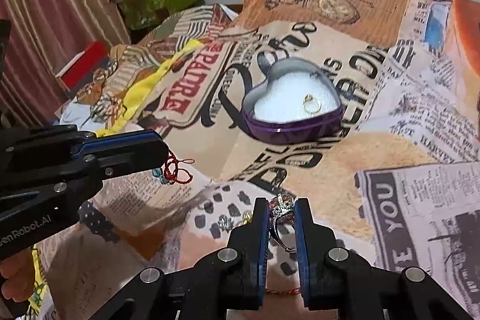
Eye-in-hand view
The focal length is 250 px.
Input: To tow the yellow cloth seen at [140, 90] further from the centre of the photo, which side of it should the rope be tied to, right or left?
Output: left
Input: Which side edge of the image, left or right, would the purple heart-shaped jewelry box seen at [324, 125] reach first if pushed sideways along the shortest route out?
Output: right
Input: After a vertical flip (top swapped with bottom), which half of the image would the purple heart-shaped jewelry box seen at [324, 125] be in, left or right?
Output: right
